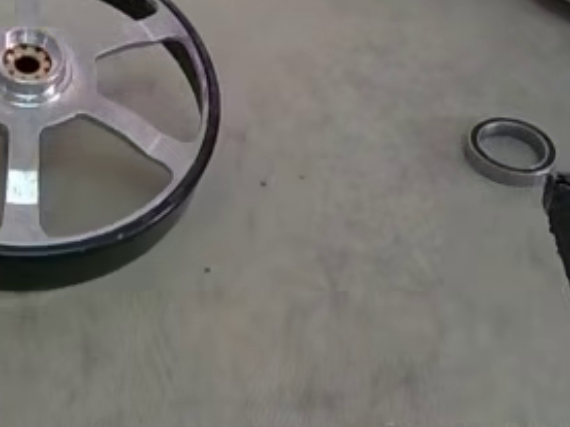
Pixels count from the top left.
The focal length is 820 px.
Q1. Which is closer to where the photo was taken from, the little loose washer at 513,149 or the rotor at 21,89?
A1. The rotor.

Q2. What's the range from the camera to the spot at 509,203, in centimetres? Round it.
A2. Roughly 18 cm.

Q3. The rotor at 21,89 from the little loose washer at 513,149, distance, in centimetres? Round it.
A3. Roughly 11 cm.

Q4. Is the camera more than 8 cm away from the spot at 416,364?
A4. Yes.

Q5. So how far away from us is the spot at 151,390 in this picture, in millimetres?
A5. Roughly 139 mm.

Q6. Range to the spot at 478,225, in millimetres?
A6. Roughly 175 mm.

